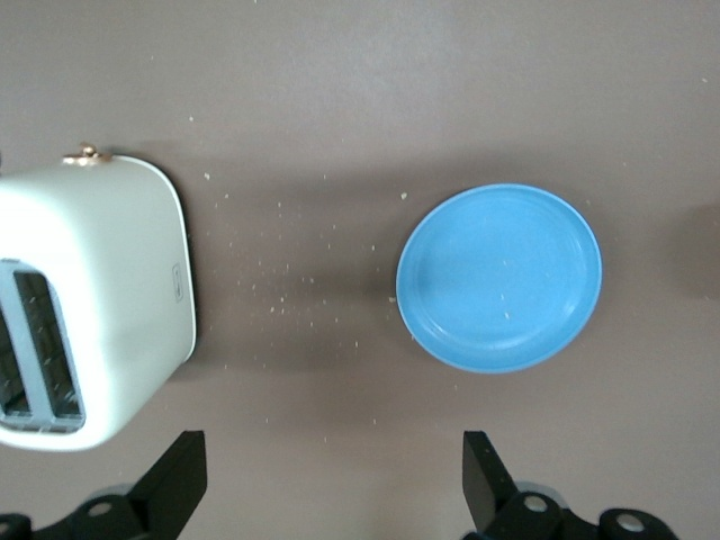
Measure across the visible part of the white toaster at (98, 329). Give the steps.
True size ≈ 27.1 cm
Edges: (98, 153), (98, 444)
Size in pixels = 444 - 153 = 291 px
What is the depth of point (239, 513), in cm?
59.5
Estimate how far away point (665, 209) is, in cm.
41.6
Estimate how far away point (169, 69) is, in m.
0.403
